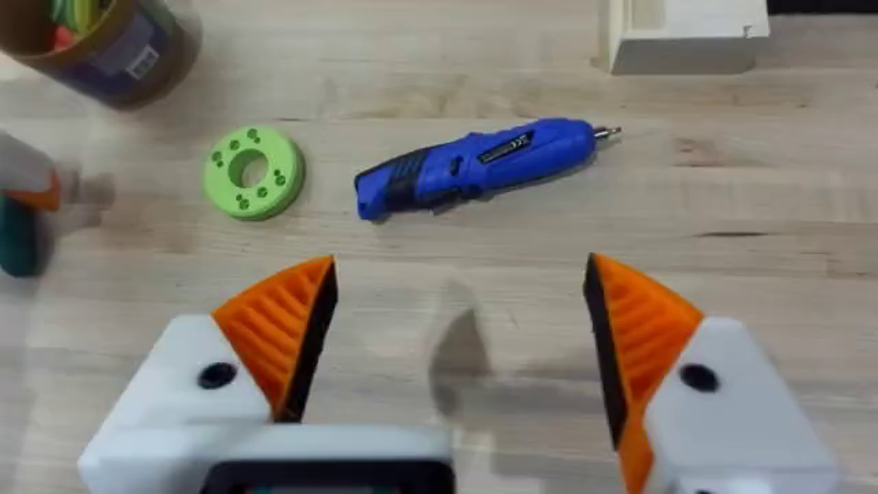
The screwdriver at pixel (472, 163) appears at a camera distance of 40.3 centimetres.
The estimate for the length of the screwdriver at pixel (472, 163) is 23.1 centimetres.
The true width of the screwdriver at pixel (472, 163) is 5.2 centimetres.
